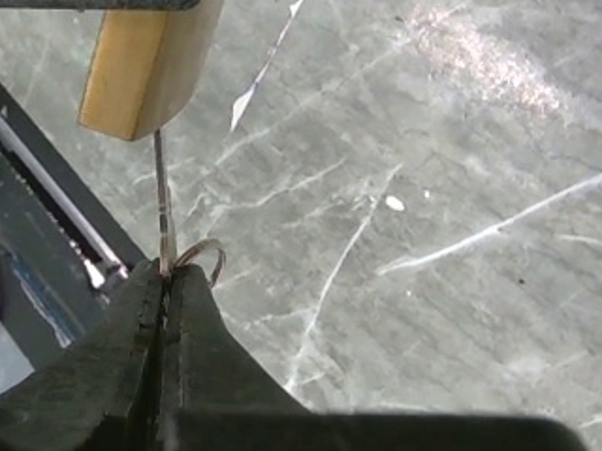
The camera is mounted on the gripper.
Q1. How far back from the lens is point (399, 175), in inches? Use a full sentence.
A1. Point (399, 175) has a depth from the camera of 12.0in.

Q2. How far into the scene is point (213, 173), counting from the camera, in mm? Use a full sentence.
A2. Point (213, 173) sits 366mm from the camera.

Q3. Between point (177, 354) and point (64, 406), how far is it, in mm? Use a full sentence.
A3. The actual distance between point (64, 406) and point (177, 354) is close to 21mm.

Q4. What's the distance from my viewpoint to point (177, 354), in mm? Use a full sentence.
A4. The estimated depth of point (177, 354) from the camera is 95mm.

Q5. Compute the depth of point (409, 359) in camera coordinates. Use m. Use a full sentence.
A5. In camera coordinates, point (409, 359) has a depth of 0.326m.

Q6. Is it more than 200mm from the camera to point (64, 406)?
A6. Nope

